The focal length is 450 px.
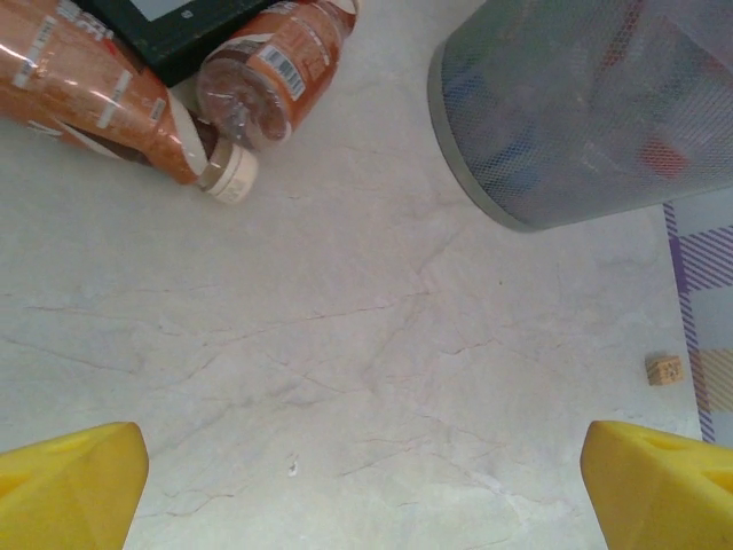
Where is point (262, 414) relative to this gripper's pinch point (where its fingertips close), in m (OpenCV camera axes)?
(-0.056, 0.043, 0.164)

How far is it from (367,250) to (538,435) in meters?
0.229

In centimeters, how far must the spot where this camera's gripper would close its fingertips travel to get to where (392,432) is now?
22.5

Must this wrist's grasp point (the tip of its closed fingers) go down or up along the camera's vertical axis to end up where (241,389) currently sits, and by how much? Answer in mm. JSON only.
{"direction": "down", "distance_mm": 28}

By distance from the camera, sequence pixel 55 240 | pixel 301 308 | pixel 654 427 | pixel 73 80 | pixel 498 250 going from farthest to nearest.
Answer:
pixel 654 427, pixel 498 250, pixel 301 308, pixel 55 240, pixel 73 80

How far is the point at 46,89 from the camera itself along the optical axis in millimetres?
183

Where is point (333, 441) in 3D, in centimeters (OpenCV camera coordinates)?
(-1.6, 10.2, 27.9)

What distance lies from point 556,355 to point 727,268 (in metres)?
0.417

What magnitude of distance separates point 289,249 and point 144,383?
0.373ft

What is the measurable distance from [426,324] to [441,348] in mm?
23

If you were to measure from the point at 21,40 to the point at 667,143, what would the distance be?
13.53 inches

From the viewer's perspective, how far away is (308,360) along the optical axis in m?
0.279

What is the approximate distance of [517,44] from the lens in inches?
12.37

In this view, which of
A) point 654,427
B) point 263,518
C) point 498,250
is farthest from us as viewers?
point 654,427

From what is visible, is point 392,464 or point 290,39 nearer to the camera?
point 290,39

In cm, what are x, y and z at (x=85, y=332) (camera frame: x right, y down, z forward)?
(-13.2, 2.7, 21.5)

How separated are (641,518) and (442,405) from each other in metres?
0.266

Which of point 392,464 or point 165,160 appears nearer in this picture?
point 165,160

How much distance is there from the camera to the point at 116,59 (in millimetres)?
195

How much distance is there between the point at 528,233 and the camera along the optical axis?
1.447ft

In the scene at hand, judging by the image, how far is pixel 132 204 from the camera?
0.238m

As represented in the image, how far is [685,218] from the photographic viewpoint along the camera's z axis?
2.286ft

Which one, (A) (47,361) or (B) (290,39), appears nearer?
(A) (47,361)

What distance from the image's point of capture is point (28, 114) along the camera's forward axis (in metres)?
0.188

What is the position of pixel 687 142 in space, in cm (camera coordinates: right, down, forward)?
(20.1, -8.2, 27.3)

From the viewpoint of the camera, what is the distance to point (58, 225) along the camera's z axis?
0.713 feet

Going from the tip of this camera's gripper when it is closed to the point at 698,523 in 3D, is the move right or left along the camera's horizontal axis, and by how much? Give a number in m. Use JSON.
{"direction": "right", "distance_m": 0.047}
